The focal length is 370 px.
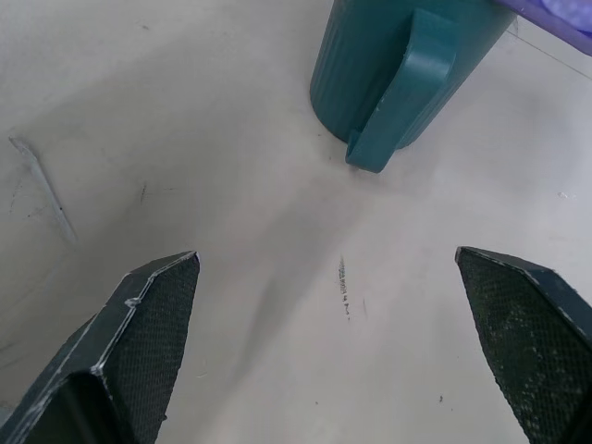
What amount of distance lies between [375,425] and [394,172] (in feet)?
0.384

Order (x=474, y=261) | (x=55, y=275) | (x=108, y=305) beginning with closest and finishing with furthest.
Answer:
(x=108, y=305) → (x=474, y=261) → (x=55, y=275)

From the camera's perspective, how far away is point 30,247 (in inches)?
5.31

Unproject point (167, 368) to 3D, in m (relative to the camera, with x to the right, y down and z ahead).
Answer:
(-0.026, 0.031, 0.076)

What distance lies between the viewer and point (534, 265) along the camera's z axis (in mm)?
76

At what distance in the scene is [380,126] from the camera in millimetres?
153

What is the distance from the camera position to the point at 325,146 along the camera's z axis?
18.7 centimetres

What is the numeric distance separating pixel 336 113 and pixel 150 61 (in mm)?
101

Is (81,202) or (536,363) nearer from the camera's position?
(536,363)

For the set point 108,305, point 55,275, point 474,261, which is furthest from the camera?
point 55,275

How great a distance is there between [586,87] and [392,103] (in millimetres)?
227

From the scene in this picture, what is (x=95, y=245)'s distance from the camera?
0.140m

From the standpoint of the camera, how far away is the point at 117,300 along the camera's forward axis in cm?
6.8

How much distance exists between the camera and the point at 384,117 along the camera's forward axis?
0.148 m

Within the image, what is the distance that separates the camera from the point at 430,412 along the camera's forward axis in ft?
0.441

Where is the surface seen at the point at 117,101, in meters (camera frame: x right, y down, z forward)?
(-0.084, -0.058, 0.174)

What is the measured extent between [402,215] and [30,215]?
0.160 m

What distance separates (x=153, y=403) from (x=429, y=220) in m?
0.148

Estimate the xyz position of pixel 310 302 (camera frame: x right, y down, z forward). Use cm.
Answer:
(0.8, 3.3, 14.8)

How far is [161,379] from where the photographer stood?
2.89 inches

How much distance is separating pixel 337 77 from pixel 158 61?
0.094m

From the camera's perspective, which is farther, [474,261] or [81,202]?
[81,202]

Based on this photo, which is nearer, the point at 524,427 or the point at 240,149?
the point at 524,427
